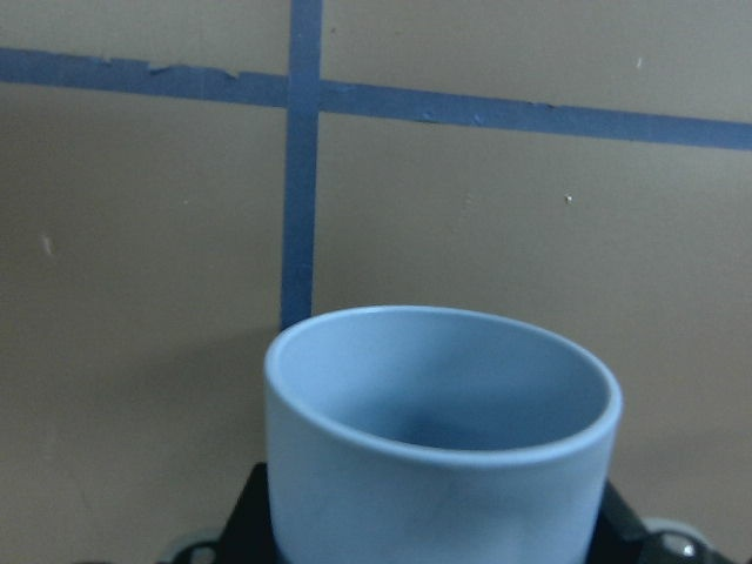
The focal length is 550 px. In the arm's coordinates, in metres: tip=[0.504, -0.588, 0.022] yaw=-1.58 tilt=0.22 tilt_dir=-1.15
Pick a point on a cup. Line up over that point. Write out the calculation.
Cup: pixel (440, 435)
Where the gripper would land: (419, 480)
Error right in the image ≈ 0.011 m
Error up in the image ≈ 0.009 m
Image right, in the arm's axes = (cos(yaw), sin(yaw)) = (cos(-1.58), sin(-1.58)) = (-0.009, -1.000)
Image up, in the arm's axes = (-sin(yaw), cos(yaw)) = (1.000, -0.009)
Move = error right × image right + error up × image up = 0.011 × (-0.009, -1.000) + 0.009 × (1.000, -0.009) = (0.009, -0.011) m
Goal = tip + move = (0.504, -0.588) + (0.009, -0.011) = (0.513, -0.599) m
Distance to move = √(0.009² + (-0.011)²) = 0.014 m
Already lined up (within 0.02 m)? 0.014 < 0.02, so yes
